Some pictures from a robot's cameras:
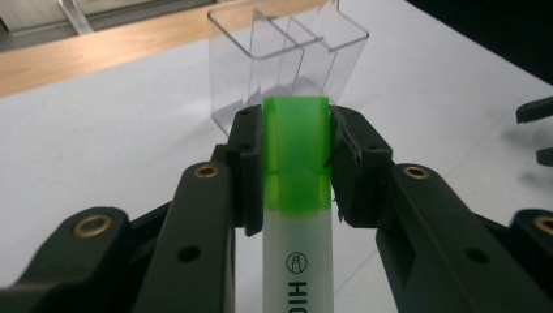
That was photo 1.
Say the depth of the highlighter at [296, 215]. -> 0.095 m
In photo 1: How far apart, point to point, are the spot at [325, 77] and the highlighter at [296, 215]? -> 0.179 m
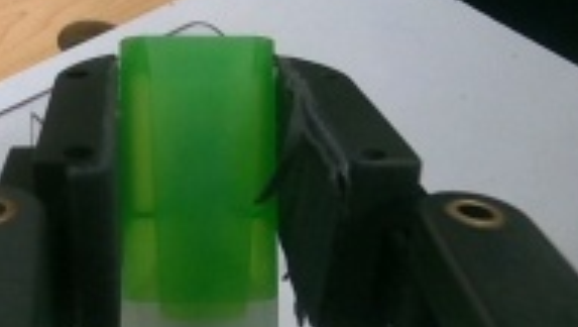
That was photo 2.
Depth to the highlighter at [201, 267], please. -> 0.094 m
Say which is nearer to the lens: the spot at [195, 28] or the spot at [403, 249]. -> The spot at [403, 249]
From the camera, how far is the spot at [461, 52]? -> 0.493 m
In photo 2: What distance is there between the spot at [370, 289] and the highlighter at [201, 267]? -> 0.024 m
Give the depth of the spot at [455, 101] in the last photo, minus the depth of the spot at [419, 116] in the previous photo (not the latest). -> 0.127 m
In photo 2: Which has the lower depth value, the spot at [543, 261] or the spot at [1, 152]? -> The spot at [543, 261]
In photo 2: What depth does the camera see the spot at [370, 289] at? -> 0.088 m
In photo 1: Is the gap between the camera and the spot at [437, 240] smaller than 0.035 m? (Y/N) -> N
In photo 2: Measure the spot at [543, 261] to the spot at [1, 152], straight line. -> 0.296 m
